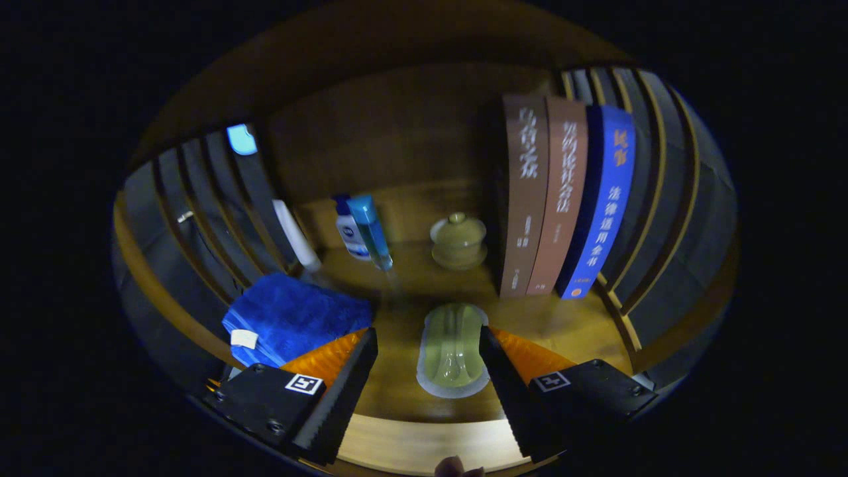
How wide do my fingers need to spread to hold the lidded ceramic cup?

roughly 7 centimeters

Which of the countertop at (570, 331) or the green dish is the shorter distance from the camera?

the green dish

